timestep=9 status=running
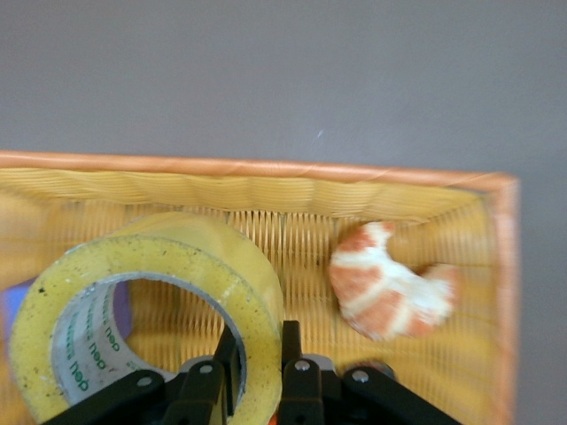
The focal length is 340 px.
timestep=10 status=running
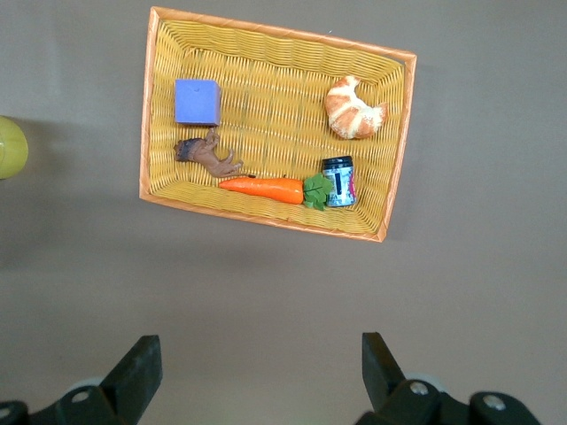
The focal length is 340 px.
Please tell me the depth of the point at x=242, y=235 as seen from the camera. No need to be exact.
60 cm
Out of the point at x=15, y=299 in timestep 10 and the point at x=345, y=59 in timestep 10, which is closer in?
the point at x=345, y=59 in timestep 10
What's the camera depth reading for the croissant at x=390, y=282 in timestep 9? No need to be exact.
25 cm
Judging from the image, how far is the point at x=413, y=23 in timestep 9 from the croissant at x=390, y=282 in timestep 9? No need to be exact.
22 cm
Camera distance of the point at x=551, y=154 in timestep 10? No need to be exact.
57 cm
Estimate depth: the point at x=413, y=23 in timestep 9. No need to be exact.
29 cm
